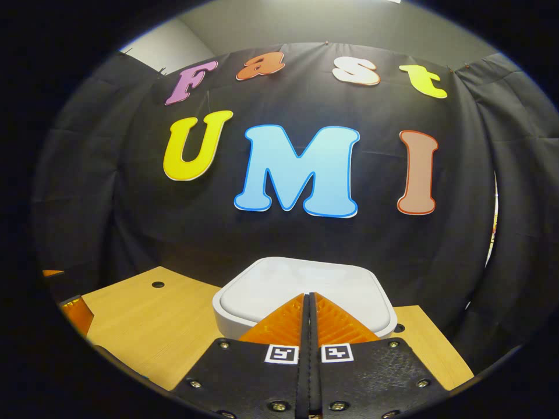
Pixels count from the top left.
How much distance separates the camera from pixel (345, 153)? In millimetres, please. Roughly 466mm.
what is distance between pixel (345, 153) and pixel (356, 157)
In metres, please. My estimate is 0.034m.
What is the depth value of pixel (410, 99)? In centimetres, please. About 45.7cm from the camera.
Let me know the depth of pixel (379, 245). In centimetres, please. I'd say 45.3cm.
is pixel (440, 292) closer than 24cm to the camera no
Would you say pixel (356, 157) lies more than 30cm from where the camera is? yes
